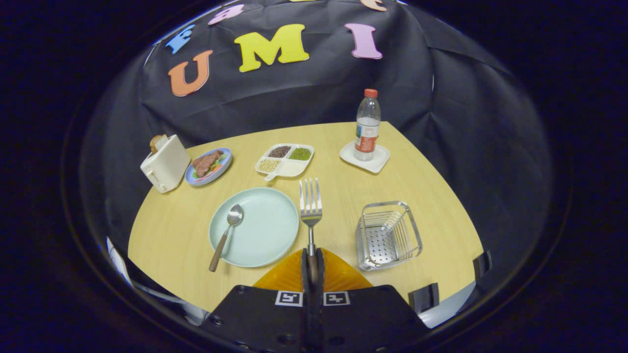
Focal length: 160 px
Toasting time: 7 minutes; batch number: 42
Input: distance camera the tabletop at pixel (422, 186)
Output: I'd estimate 34.9 cm.
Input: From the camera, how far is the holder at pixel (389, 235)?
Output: I'd say 26.8 cm.
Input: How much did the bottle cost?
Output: I can't tell the bottle's price from the photo.
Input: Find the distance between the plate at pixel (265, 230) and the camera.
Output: Close to 29.5 cm.
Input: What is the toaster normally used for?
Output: It is normally used for toasting slices of bread.
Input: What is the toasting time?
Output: 7 minutes
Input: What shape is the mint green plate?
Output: Round
